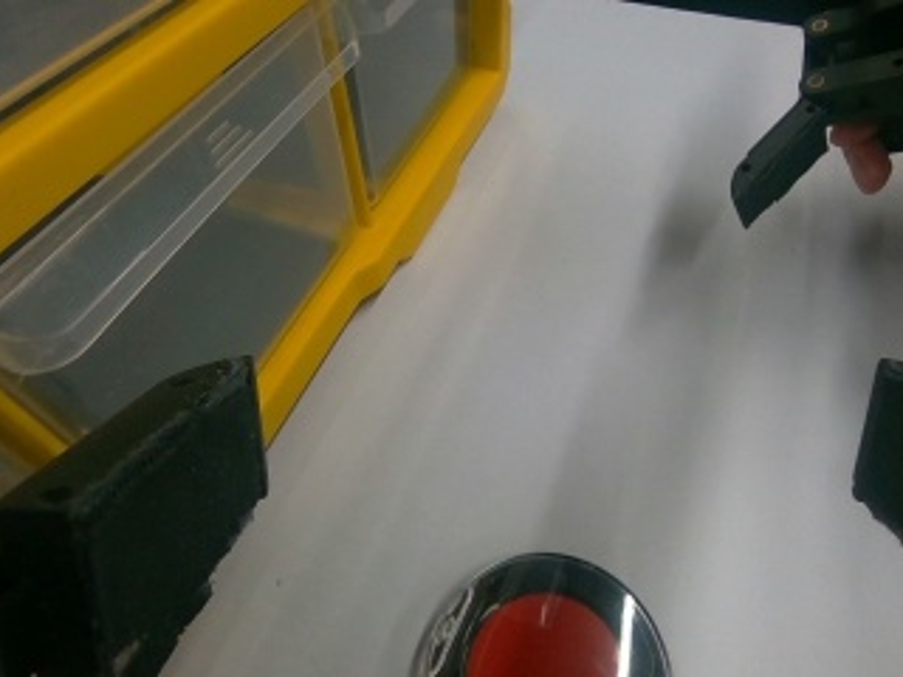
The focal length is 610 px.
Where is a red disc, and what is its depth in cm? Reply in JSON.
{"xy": [543, 638], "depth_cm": 15.5}
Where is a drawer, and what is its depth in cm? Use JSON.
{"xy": [57, 328], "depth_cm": 10.1}
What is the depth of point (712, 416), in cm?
20.7
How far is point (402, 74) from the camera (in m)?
0.22
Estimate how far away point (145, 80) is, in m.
0.11
